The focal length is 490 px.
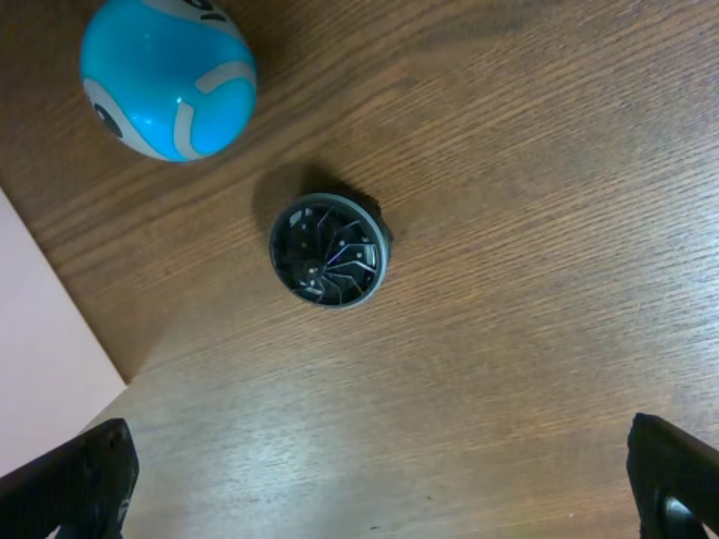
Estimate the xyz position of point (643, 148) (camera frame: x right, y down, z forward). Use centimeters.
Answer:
(10.7, -4.5, 17.9)

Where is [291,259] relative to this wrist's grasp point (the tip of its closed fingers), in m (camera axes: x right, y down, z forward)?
(-0.031, -0.039, 0.115)

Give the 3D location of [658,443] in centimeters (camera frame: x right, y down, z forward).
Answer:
(4.9, 2.9, 7.9)

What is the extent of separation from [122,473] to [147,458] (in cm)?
27.2

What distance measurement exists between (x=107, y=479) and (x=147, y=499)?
311mm

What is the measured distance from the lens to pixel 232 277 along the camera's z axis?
25.1cm

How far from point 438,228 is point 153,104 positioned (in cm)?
12.1

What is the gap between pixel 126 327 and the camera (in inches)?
11.21

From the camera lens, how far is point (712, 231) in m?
0.185

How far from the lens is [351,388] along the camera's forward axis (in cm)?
26.2

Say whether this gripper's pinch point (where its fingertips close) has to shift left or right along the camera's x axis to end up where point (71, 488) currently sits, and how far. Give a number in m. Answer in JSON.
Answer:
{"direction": "left", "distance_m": 0.050}

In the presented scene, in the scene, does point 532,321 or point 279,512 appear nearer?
point 532,321

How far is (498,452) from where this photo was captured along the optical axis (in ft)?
0.841

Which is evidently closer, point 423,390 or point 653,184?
point 653,184

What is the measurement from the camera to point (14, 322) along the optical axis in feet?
0.816

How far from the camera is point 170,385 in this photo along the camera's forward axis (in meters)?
0.296

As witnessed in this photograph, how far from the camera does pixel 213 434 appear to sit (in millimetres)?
306

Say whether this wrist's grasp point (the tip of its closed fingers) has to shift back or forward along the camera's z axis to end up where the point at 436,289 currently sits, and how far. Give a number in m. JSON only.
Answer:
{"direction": "forward", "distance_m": 0.130}

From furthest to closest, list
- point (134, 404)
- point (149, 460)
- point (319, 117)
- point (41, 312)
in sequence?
point (149, 460), point (134, 404), point (41, 312), point (319, 117)

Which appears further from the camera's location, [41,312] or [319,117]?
[41,312]

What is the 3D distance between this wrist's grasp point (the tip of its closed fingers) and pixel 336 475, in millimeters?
219

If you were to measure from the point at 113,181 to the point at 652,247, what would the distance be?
0.250 meters

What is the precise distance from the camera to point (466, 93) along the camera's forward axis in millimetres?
187

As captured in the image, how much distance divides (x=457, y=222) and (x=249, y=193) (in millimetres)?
97

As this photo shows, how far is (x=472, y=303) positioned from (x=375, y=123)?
92mm

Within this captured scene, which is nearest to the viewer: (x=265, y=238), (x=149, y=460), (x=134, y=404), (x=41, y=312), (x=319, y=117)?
(x=319, y=117)

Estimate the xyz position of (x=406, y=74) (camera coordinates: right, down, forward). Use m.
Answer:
(0.019, -0.077, 0.189)
